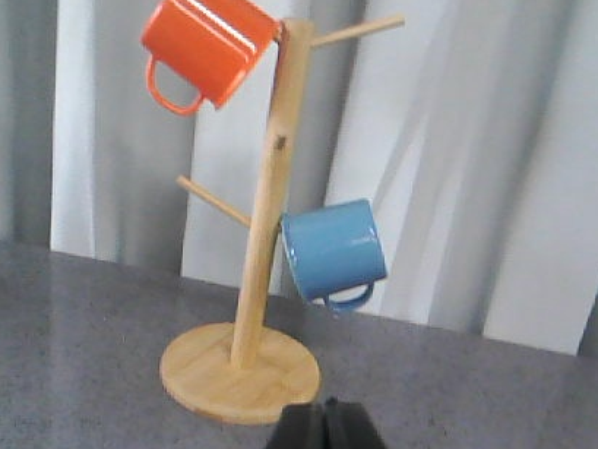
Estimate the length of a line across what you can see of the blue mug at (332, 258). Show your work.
Actual span ≈ 7.0 cm
Opposite edges: (289, 268), (382, 248)
Apparent span = √((382 − 289)² + (268 − 248)²) = 95 px
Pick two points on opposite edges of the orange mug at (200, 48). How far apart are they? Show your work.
Actual span ≈ 6.8 cm
Opposite edges: (152, 14), (244, 80)
Apparent span = √((244 − 152)² + (80 − 14)²) = 113 px
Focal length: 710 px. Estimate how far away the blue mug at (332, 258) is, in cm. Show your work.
Distance = focal length × actual span ÷ apparent span = 710 × 7.0 ÷ 95 = 52.3 cm
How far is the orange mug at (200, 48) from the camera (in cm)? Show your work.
Distance = focal length × actual span ÷ apparent span = 710 × 6.8 ÷ 113 = 42.7 cm
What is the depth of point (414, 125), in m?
0.62
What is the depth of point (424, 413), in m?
0.59
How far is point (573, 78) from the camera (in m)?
0.59
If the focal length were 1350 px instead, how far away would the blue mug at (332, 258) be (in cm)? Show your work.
Distance = focal length × actual span ÷ apparent span = 1350 × 7.0 ÷ 95 = 99.5 cm
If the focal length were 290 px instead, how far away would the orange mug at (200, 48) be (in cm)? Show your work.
Distance = focal length × actual span ÷ apparent span = 290 × 6.8 ÷ 113 = 17.5 cm
